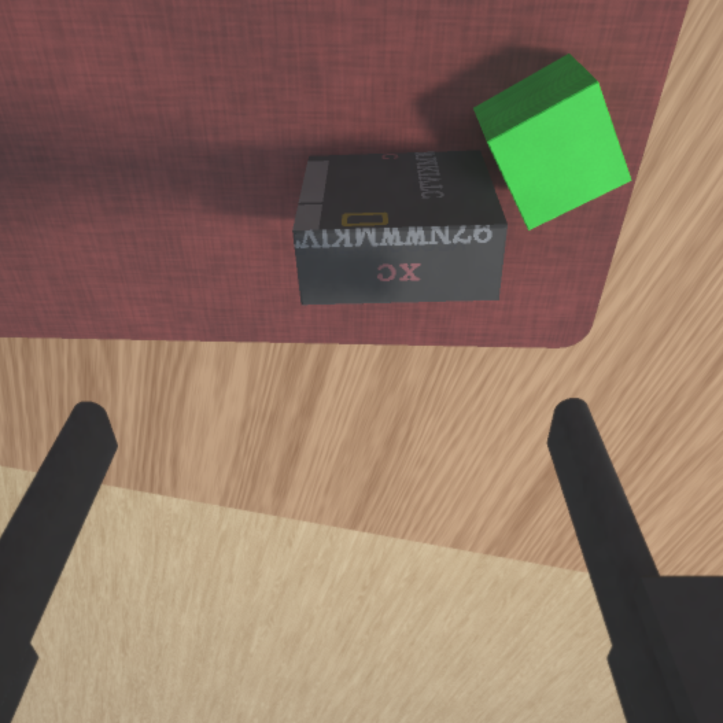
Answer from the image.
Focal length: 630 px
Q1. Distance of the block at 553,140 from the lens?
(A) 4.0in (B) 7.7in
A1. B

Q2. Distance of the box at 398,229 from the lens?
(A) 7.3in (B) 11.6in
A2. A

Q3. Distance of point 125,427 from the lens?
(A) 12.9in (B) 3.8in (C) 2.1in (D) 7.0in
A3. A

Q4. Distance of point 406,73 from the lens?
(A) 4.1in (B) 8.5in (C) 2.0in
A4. B

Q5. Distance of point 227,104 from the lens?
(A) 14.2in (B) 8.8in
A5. B

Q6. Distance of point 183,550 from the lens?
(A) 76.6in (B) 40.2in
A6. A

